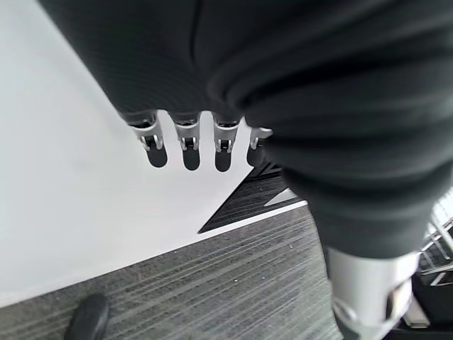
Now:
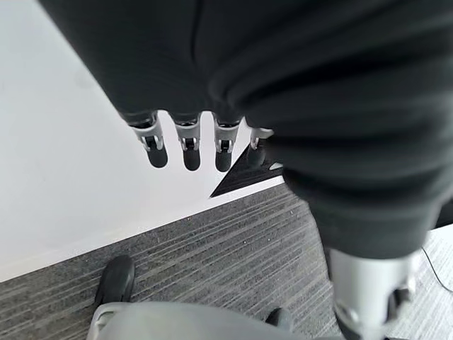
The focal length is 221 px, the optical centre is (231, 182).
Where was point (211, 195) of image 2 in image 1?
[202, 229]
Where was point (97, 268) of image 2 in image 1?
[68, 307]
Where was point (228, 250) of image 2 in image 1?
[216, 289]
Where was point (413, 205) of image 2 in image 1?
on the gripper
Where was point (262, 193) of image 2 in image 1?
[260, 223]
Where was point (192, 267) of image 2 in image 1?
[174, 309]
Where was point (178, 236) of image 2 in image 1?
[162, 272]
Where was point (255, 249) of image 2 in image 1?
[247, 289]
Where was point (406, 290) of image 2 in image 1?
on the gripper
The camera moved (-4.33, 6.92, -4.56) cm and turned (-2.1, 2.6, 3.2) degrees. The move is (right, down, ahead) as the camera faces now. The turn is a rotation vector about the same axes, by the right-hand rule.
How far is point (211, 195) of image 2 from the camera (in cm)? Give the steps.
Same point in image 1: (202, 229)
Lens distortion: small
Corrected for the turn = (202, 229) rotated by (2.1, -2.6, -3.2) degrees = (194, 223)
Shift in y = 223 - 195 = 28 px
Pixels from centre = 223 - 182 = 41 px
Depth = (focal length · move down - pixels from centre · move ahead) / shift = (221 · 6.92 - 41 · (-4.56)) / 28 = (1529.32 - (-186.96)) / 28 = 1716.28 / 28 = 61.3 cm
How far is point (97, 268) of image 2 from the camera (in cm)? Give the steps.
Same point in image 1: (68, 307)
Lens distortion: small
Corrected for the turn = (68, 307) rotated by (2.1, -2.6, -3.2) degrees = (63, 310)
Shift in y = 310 - 268 = 42 px
Pixels from centre = 310 - 182 = 128 px
Depth = (focal length · move down - pixels from centre · move ahead) / shift = (221 · 6.92 - 128 · (-4.56)) / 42 = (1529.32 - (-583.68)) / 42 = 2113 / 42 = 50.3 cm
